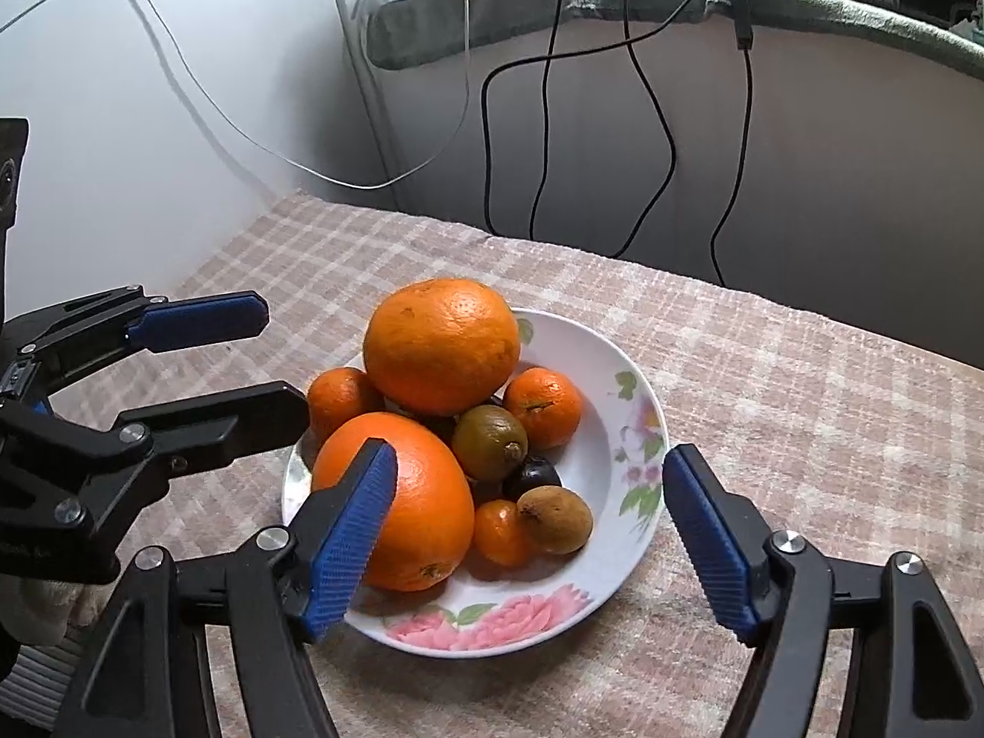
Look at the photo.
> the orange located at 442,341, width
Roughly 6.9 cm.
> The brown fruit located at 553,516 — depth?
Roughly 15.9 cm.
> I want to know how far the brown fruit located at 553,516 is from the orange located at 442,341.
Roughly 8.0 cm.
